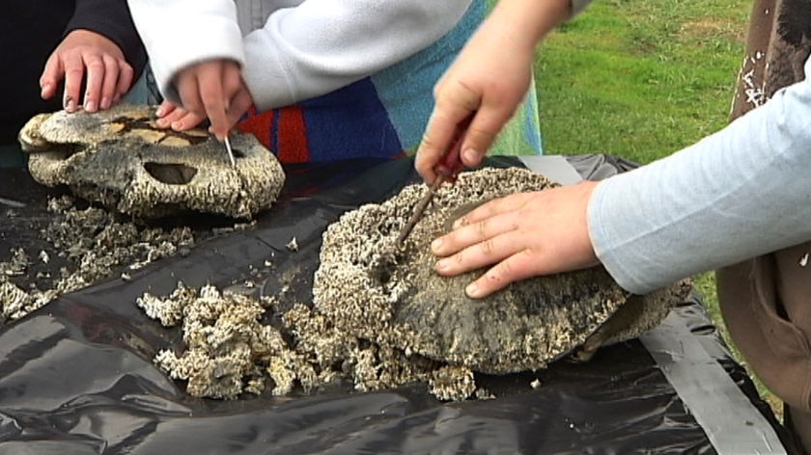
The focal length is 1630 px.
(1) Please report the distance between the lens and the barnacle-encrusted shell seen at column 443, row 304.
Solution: approximately 144 cm
